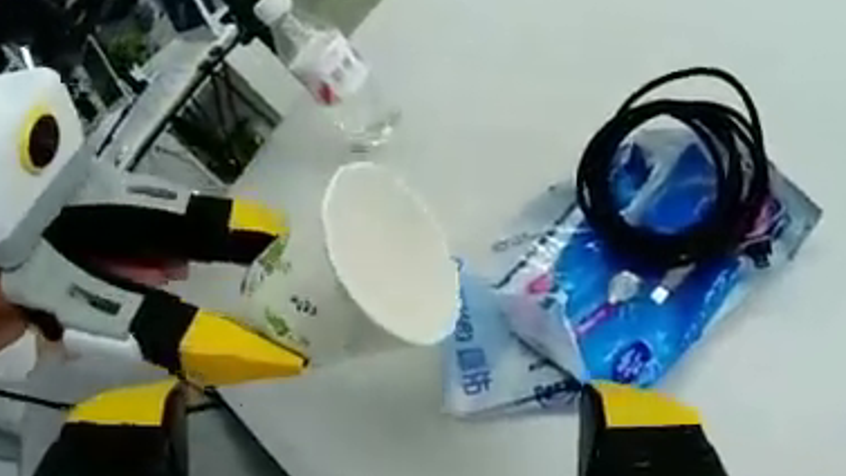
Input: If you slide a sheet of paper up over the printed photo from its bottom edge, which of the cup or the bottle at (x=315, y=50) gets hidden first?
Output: The cup
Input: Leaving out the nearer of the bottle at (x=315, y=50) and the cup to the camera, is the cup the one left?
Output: No
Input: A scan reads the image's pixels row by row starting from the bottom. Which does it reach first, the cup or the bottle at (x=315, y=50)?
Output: The cup
